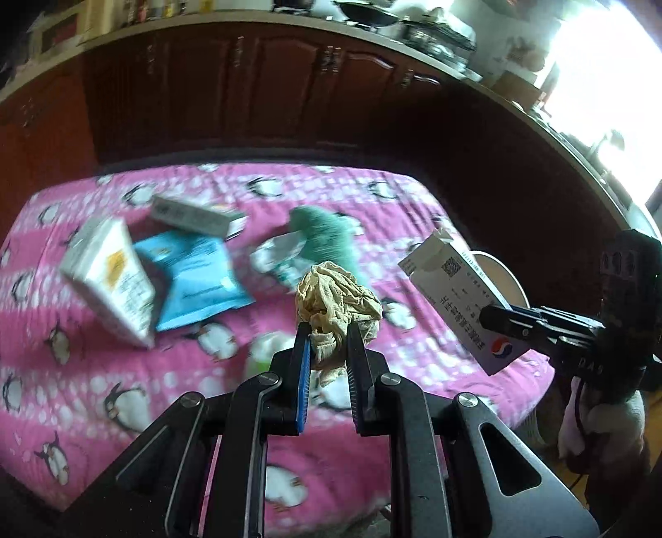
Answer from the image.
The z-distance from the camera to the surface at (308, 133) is 1199 mm.
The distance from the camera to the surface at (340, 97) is 1058 mm.
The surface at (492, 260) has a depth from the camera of 529 mm.
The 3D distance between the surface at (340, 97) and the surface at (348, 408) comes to 1305 mm.
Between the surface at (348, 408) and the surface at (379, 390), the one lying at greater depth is the surface at (348, 408).
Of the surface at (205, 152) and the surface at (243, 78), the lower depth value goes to the surface at (243, 78).
